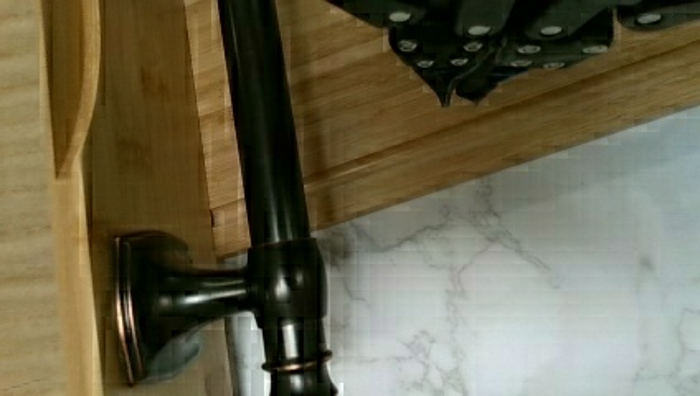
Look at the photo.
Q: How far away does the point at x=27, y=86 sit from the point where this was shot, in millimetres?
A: About 271 millimetres from the camera.
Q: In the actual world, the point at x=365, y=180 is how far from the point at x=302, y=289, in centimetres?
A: ~8.5 centimetres
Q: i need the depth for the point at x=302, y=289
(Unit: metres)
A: Roughly 0.177 metres.
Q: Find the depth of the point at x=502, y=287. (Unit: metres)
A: Estimated at 0.245 metres.
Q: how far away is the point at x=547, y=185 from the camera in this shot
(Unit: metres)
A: Approximately 0.244 metres.
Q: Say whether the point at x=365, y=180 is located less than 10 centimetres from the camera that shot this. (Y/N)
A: N
